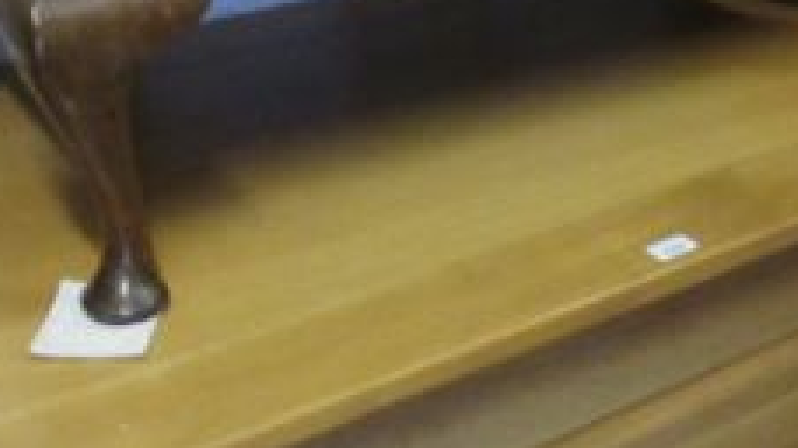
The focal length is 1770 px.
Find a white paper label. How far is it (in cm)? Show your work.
Pixel: (89, 334)
Endpoints: (43, 323), (148, 344)
Apparent size = √((148 - 43)² + (344 - 323)²) = 107 px
Real size ≈ 7.6 cm
Depth = focal length × real size / apparent size = 1770 × 7.6 / 107 = 125.7 cm
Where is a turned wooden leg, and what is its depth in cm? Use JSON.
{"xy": [99, 92], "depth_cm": 116.8}
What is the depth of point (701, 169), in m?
1.483
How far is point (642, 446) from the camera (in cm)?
153.1
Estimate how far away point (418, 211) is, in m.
1.417
